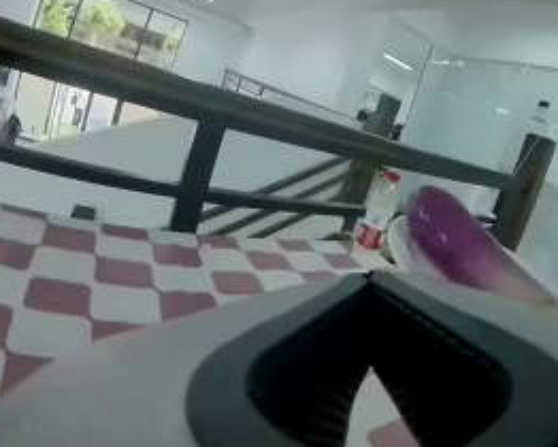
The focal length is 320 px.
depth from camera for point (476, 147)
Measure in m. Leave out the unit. 3.69
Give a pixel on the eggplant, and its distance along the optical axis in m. (450, 237), 0.19m
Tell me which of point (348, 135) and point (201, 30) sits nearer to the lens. point (348, 135)
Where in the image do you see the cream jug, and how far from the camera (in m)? no cream jug visible
